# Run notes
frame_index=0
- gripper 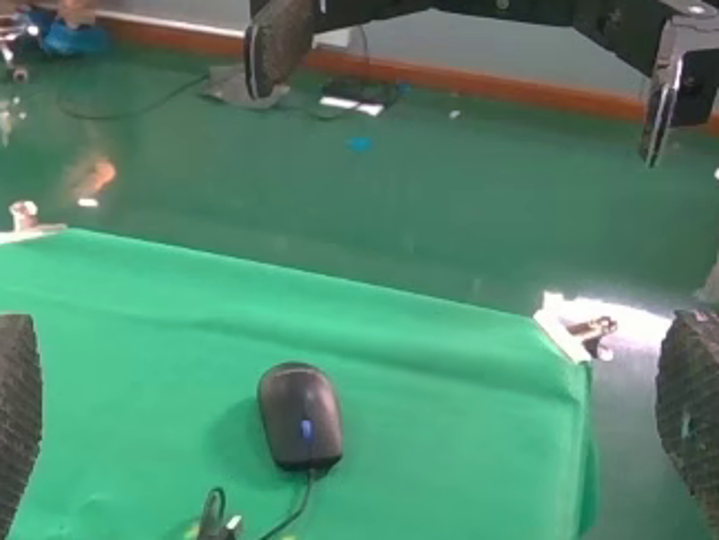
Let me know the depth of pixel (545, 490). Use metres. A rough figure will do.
0.7 m
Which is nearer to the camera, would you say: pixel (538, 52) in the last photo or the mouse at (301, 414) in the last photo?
The mouse at (301, 414) in the last photo
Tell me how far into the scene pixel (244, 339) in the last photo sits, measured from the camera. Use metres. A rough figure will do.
0.8 m
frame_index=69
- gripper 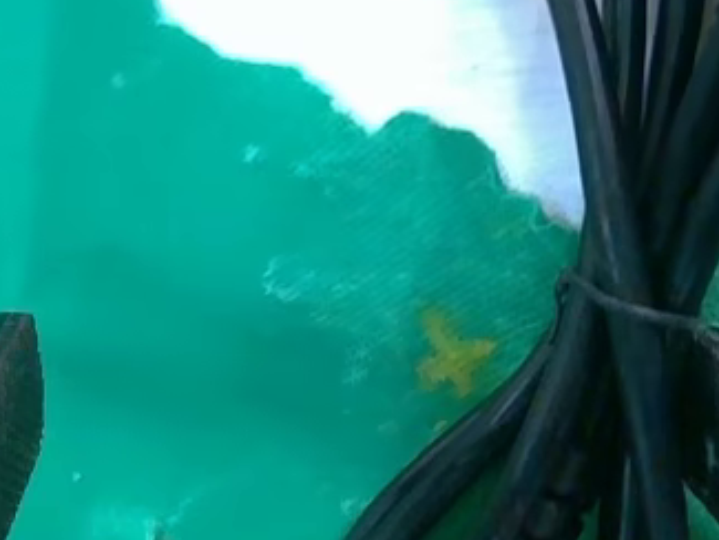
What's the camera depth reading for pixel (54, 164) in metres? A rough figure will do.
0.2 m
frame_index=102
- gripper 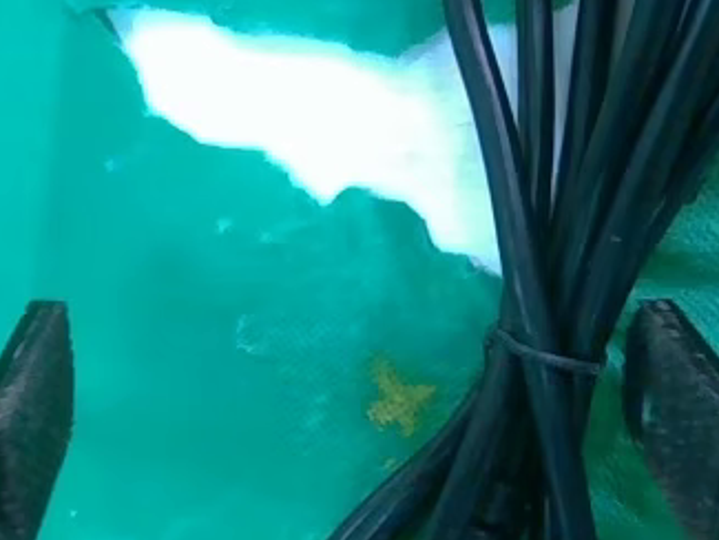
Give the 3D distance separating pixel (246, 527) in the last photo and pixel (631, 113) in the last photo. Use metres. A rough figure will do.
0.1 m
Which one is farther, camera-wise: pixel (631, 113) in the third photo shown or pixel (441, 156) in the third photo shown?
Pixel (441, 156) in the third photo shown
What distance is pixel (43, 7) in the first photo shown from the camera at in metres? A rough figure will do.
3.5 m
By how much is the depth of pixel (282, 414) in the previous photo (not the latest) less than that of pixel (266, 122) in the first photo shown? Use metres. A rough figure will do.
2.9 m
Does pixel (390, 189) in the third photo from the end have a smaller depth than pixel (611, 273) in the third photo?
No
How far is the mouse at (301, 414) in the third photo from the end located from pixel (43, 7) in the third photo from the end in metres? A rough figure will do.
3.2 m
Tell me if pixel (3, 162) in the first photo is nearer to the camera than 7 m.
Yes
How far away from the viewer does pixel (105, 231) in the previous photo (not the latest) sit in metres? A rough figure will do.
0.2 m
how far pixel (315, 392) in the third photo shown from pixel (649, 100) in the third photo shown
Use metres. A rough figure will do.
0.1 m
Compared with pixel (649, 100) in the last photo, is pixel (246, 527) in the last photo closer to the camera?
No
